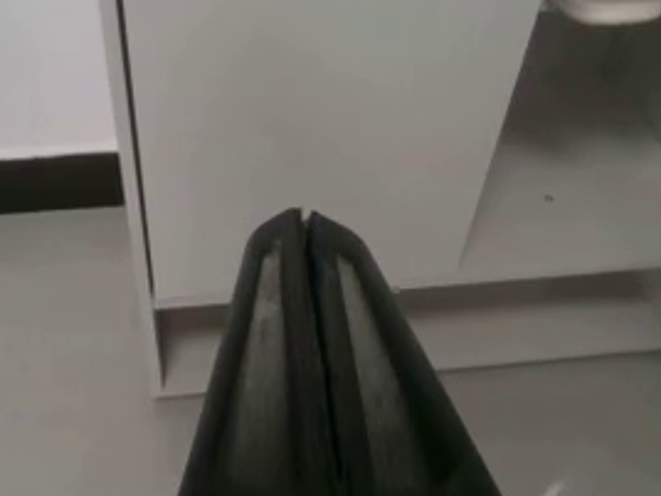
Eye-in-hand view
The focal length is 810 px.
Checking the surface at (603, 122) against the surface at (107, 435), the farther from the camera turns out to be the surface at (603, 122).
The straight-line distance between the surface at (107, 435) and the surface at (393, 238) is 32.4 cm.
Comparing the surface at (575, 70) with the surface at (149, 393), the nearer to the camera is the surface at (149, 393).
